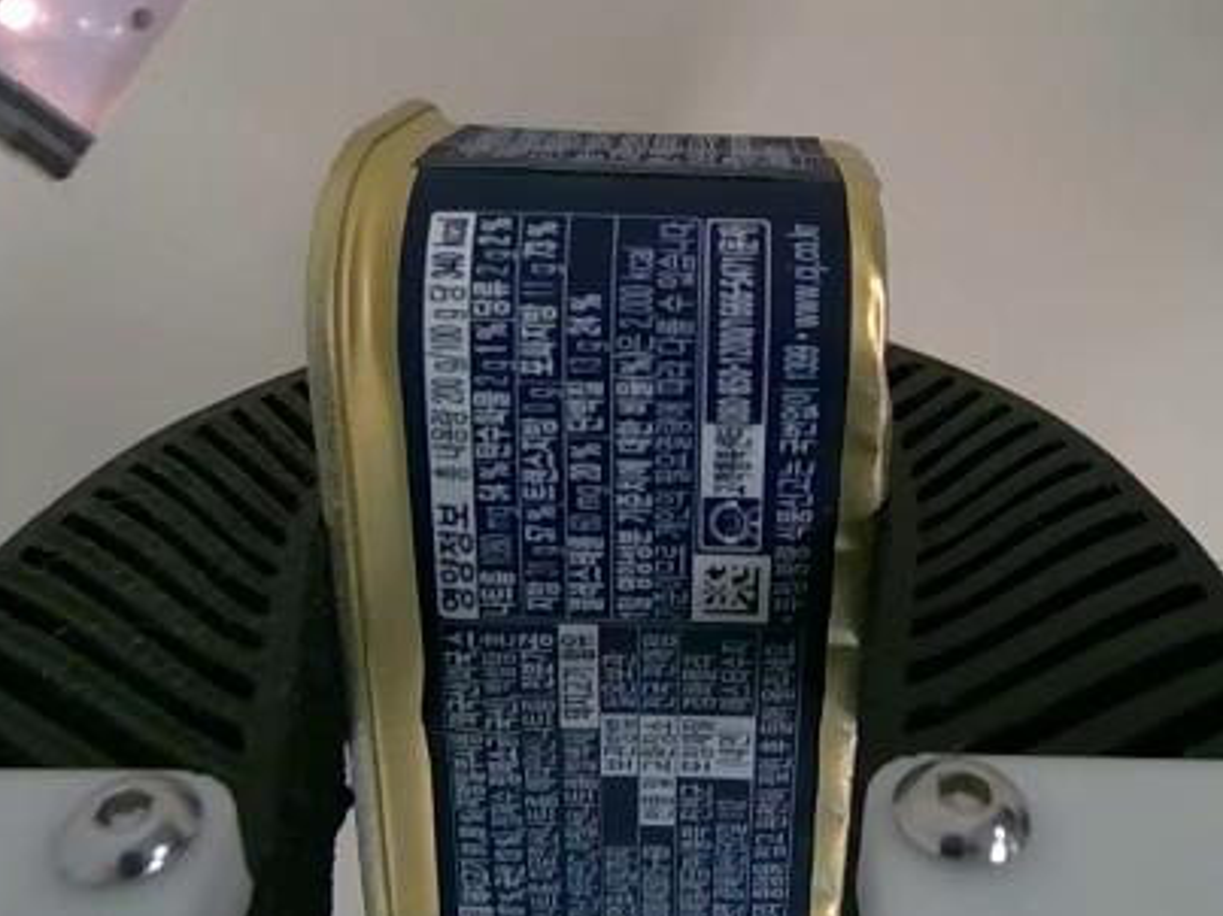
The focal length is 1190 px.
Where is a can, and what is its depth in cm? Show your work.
Position in the image: (599, 347)
Edge pixels: (336, 553), (873, 540)
Size in the image = √((873 - 336)² + (553 - 540)²) = 537 px
Real size ≈ 4.6 cm
Distance from the camera = focal length × real size / size in the image = 1190 × 4.6 / 537 = 10.2 cm
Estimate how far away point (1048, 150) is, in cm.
23.3
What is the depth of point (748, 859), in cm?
11.2
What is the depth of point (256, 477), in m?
0.110
